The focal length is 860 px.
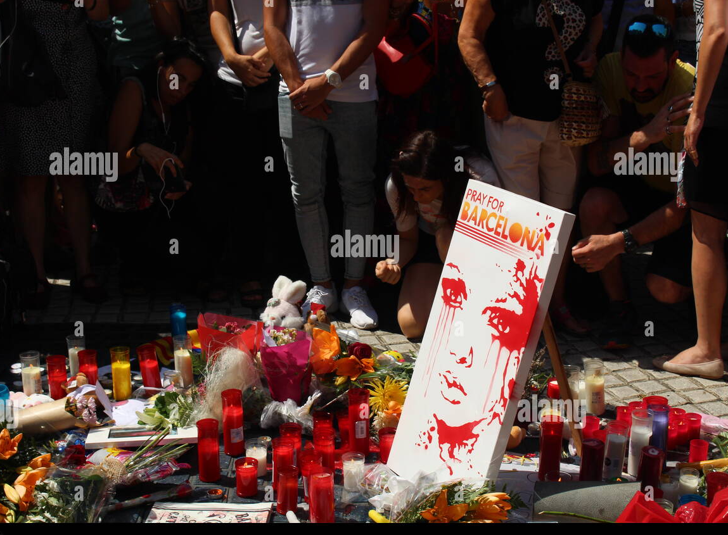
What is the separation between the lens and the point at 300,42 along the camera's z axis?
493cm

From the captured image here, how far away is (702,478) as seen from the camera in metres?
3.25

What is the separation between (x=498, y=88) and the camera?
180 inches

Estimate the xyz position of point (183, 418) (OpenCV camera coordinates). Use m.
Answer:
(-0.79, 0.66, 3.77)

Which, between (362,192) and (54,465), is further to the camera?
(362,192)

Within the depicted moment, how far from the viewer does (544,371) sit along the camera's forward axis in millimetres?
4181

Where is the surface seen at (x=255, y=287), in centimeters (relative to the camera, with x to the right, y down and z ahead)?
(-70, 13, 559)

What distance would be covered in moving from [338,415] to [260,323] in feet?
2.25

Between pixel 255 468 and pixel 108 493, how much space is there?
0.55 meters

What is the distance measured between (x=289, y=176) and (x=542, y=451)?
9.78ft

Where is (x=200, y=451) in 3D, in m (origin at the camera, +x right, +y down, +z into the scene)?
(-0.65, 0.73, 3.41)

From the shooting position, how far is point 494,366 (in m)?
3.04

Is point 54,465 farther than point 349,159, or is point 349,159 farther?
point 349,159

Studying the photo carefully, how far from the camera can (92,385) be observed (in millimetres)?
3978

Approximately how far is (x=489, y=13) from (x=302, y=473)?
8.63 ft

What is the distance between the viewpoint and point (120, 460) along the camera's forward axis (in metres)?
3.32

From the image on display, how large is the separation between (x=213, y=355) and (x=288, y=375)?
1.25 ft

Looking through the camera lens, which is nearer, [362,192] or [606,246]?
[606,246]

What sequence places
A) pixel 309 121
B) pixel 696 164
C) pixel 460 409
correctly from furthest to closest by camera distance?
pixel 309 121
pixel 696 164
pixel 460 409

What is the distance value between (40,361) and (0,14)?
2.00 meters

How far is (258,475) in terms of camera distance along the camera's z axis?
11.4ft

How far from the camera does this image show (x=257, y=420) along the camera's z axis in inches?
154

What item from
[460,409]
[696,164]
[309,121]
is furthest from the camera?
[309,121]
